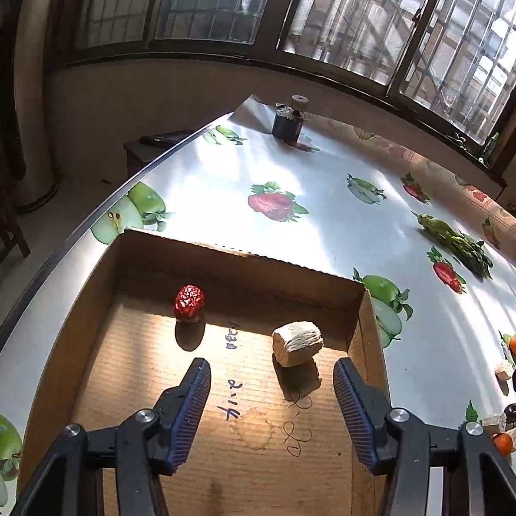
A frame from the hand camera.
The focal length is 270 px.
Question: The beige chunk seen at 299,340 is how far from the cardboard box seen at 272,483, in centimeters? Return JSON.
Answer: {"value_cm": 9.5}

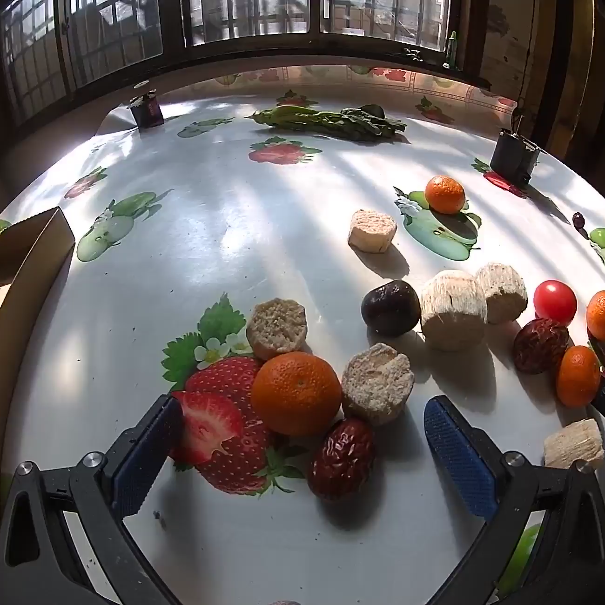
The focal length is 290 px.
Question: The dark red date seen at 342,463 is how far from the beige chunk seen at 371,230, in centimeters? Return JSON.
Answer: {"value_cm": 12.1}

